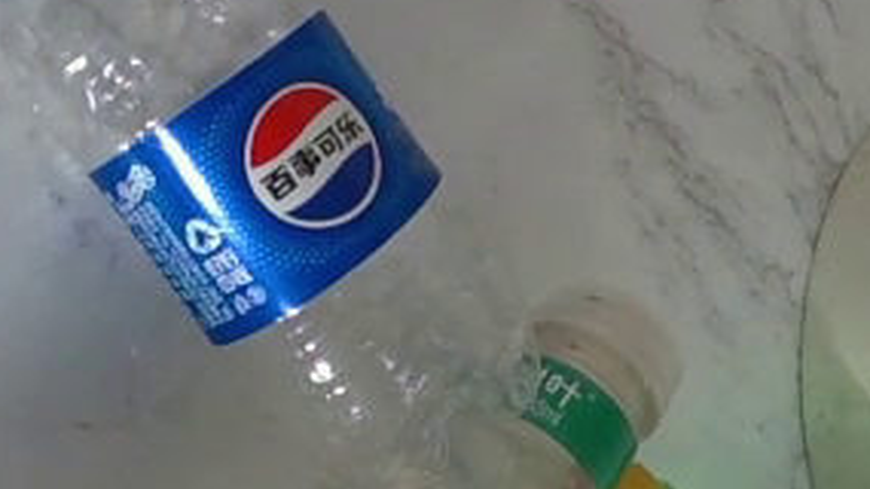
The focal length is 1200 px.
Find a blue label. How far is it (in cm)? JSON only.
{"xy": [288, 172], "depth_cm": 21.5}
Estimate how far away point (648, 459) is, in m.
0.340
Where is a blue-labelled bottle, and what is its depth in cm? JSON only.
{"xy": [209, 96], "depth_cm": 21.1}
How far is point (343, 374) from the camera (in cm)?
26.6
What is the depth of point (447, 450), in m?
0.253
